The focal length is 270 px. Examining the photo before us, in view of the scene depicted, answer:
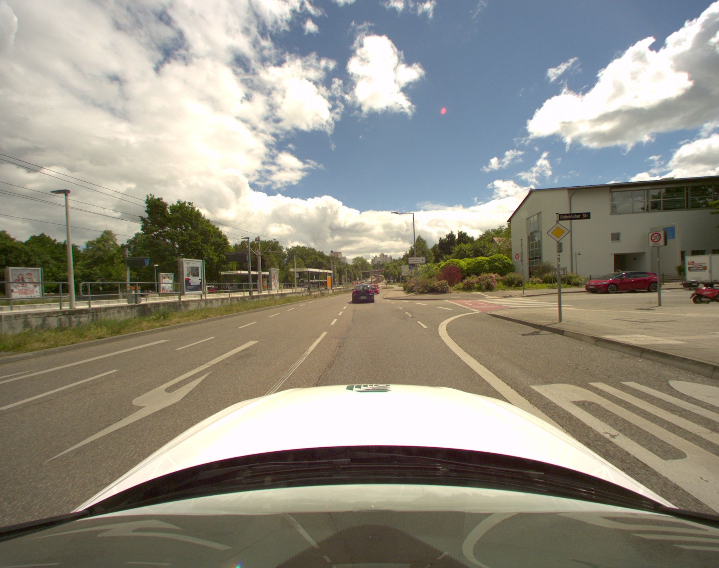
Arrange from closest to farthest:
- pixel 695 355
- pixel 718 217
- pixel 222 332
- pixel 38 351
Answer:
pixel 695 355 → pixel 38 351 → pixel 222 332 → pixel 718 217

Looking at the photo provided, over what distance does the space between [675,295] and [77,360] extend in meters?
25.8

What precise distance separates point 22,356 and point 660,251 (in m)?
44.9

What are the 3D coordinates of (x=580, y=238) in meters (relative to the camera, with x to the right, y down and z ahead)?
(24.63, -4.89, 30.61)

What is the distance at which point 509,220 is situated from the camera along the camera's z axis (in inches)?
1863

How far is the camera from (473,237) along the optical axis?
65.9 meters

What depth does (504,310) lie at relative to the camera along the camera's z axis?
40.2 feet

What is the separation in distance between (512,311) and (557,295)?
10.6 m

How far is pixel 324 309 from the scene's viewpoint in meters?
16.4

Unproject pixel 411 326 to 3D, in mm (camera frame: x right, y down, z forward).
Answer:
(1631, 1524, 9360)

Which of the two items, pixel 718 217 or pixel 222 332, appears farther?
pixel 718 217

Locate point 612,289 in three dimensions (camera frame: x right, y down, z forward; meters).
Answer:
(17.59, 0.48, 19.06)

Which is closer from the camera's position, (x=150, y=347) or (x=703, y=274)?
(x=150, y=347)

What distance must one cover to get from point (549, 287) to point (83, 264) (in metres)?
77.6

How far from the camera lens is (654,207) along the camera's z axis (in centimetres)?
2981

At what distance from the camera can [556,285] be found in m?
24.5

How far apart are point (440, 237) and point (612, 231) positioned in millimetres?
33547

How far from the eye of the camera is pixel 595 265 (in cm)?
3049

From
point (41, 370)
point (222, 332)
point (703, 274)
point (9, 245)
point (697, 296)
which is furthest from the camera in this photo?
point (9, 245)

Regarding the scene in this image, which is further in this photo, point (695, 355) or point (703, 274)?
point (703, 274)

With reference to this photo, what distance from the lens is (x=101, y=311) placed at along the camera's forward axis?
983 centimetres

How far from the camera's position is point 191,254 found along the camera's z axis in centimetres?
3699

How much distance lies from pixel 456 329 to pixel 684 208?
3955cm
